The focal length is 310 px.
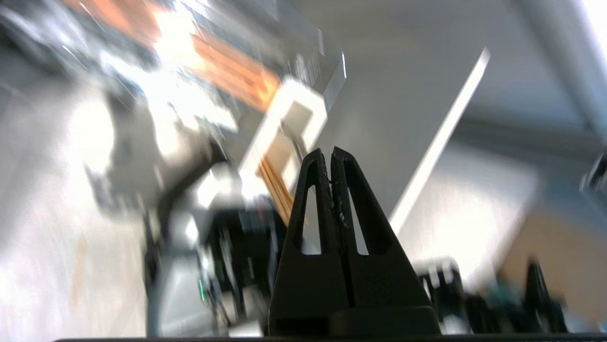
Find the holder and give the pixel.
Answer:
[284,137]

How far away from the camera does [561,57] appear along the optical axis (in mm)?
337
